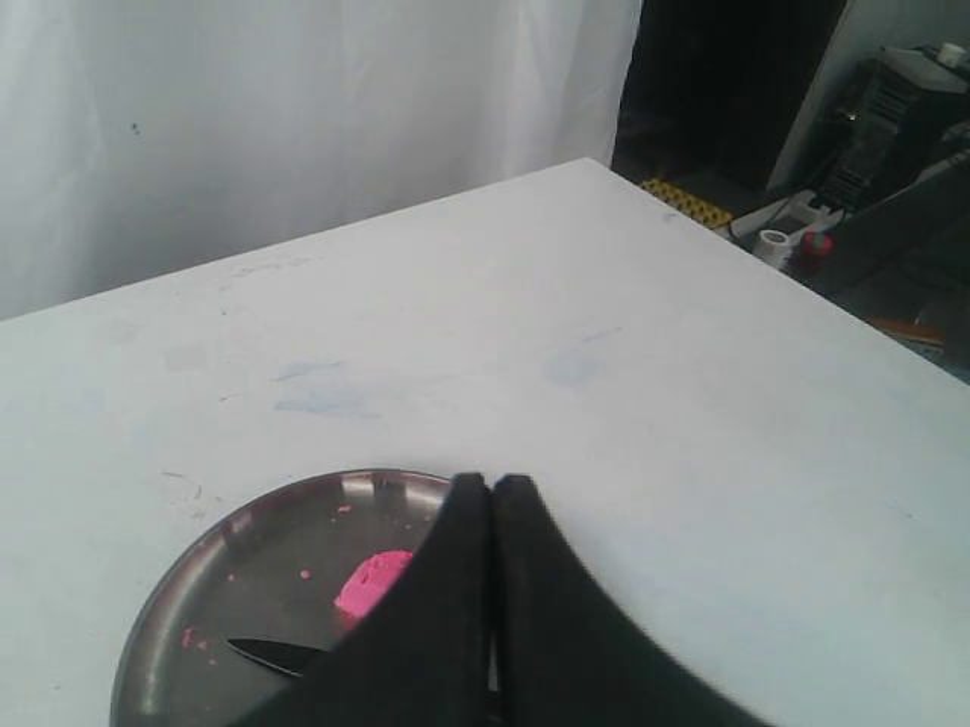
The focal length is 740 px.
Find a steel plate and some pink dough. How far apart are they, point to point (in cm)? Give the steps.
Steel plate: pixel (264, 576), depth ~ 44.9 cm
Pink dough: pixel (379, 571), depth ~ 45.1 cm
Gap across the image ~ 6.8 cm
Depth gap = 45.1 - 44.9 = 0.2 cm
Distance = sqrt(gap across the image**2 + depth gap**2) = sqrt(6.8**2 + 0.2**2) = 6.8 cm
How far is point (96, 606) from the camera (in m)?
0.438
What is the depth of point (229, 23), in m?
0.694
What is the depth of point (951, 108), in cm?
240.3
